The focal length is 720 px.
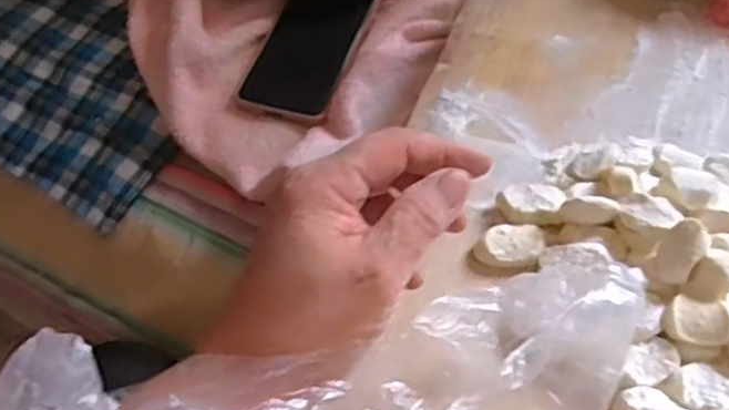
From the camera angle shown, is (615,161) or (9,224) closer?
(615,161)

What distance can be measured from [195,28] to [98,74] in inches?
3.92

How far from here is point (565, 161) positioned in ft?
1.421

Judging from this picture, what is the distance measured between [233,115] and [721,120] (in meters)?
0.343

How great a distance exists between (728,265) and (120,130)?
43.6 centimetres

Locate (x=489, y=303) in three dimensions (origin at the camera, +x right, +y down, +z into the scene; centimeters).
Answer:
(5.8, 4.5, 33.3)

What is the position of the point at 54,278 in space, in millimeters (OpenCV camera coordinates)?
(-235, 56, 562)

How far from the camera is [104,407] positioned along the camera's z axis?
0.629 feet

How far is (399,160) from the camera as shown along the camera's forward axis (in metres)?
0.280

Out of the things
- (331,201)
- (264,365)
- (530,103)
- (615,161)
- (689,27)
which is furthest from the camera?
(689,27)

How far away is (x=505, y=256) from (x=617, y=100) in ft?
0.532

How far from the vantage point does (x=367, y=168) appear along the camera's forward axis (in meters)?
0.274

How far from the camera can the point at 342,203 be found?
0.875ft

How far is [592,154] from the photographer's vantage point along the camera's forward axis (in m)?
0.426

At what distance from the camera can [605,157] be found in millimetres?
419

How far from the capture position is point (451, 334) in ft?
1.031

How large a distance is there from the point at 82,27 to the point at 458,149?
44.9 centimetres

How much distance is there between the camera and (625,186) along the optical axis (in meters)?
0.395

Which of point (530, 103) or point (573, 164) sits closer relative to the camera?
point (573, 164)

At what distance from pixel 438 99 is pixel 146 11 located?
0.273 meters

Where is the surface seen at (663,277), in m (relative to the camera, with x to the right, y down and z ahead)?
(0.153, 0.037, 0.364)

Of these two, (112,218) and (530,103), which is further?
(112,218)

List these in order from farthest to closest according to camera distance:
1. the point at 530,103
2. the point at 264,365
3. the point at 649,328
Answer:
the point at 530,103
the point at 649,328
the point at 264,365
